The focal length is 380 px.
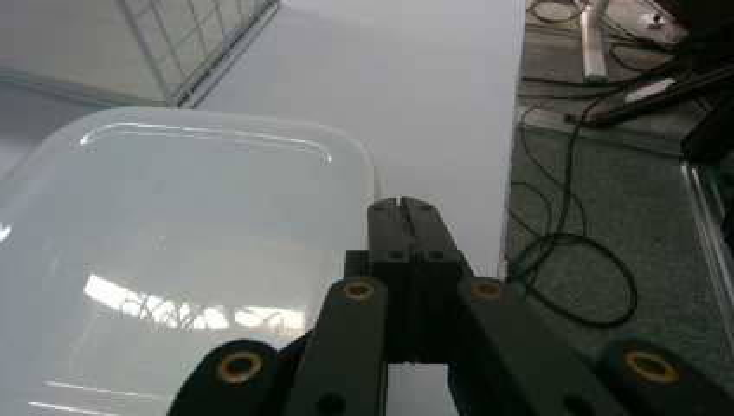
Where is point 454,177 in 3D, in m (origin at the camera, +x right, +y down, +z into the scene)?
(0.050, -0.017, 0.212)

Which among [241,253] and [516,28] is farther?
[516,28]

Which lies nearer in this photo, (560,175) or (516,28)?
(516,28)

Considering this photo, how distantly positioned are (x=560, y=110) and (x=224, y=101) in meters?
1.28

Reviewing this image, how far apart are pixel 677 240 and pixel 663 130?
437 millimetres

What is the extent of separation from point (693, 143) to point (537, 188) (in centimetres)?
52.2

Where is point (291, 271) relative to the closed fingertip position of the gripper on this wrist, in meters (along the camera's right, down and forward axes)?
(-0.044, 0.024, 0.066)

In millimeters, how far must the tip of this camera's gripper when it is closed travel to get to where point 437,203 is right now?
94

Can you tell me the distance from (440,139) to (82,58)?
0.24 meters

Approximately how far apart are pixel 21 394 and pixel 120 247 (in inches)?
2.69

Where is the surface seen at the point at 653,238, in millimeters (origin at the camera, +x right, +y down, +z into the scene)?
(755, 81, 982)

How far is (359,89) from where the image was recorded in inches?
10.10

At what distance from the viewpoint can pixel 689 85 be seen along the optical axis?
111.0 cm

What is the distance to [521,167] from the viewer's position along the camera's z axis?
1111mm

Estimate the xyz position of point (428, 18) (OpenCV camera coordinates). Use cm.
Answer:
(5.2, -15.8, 31.3)

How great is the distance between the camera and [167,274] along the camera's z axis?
176 millimetres

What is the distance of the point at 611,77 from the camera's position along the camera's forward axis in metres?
1.32

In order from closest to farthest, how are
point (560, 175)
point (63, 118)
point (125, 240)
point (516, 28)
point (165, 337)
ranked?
point (165, 337) → point (125, 240) → point (63, 118) → point (516, 28) → point (560, 175)

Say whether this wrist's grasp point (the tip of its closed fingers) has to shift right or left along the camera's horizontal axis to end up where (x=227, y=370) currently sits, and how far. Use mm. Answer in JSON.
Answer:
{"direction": "left", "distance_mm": 29}

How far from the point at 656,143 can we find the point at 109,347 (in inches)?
58.33

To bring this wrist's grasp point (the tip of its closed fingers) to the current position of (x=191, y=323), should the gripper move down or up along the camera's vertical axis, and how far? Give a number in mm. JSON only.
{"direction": "down", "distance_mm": 44}

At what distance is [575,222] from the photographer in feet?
3.29

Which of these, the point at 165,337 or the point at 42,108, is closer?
the point at 165,337

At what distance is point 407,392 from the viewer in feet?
0.48

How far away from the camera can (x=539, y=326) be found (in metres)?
0.06

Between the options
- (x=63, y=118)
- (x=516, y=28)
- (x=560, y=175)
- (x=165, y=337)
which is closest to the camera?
(x=165, y=337)

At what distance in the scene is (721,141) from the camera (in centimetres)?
107.2
